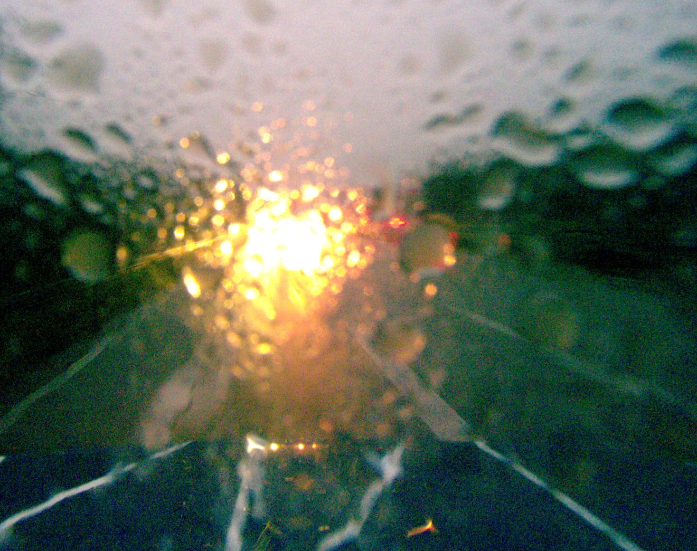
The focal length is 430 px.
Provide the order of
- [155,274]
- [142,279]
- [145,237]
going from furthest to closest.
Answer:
[145,237], [155,274], [142,279]

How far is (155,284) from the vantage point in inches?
428

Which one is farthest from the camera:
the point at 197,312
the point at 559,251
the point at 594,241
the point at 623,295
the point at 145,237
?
the point at 145,237

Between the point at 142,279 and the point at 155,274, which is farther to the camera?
the point at 155,274

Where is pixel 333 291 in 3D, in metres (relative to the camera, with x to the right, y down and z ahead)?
(-0.46, 0.38, 10.40)

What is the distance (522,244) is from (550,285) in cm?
691

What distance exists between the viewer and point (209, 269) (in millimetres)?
15260

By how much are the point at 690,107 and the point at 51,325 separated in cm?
8131

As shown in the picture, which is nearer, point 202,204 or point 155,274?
point 155,274

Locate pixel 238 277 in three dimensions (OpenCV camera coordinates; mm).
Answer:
(-3445, 83, 12835)

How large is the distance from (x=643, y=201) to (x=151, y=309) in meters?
46.4

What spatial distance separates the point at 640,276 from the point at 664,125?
72.7 meters

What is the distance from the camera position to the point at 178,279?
12369mm

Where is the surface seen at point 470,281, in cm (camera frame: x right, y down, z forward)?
(294, 10, 1212)

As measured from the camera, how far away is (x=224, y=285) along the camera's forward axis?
37.6ft

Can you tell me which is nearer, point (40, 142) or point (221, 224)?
point (40, 142)

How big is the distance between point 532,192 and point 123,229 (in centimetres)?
4927

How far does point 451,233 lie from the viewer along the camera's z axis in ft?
80.2

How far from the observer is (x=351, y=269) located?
14.6 metres

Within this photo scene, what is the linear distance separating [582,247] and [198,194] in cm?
4987

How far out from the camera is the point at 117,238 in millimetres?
22890

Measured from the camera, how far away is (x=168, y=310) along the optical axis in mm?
8132

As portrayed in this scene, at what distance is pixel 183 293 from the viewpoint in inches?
393
